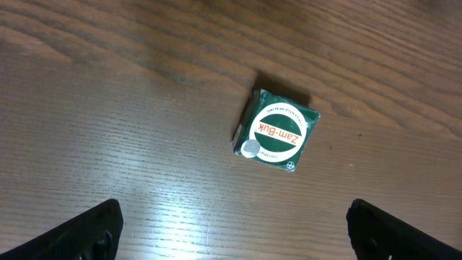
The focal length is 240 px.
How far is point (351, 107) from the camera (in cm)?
25.4
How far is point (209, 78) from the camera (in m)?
0.213
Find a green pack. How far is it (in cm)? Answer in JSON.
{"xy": [278, 122], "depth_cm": 20.9}
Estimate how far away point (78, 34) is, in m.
0.181
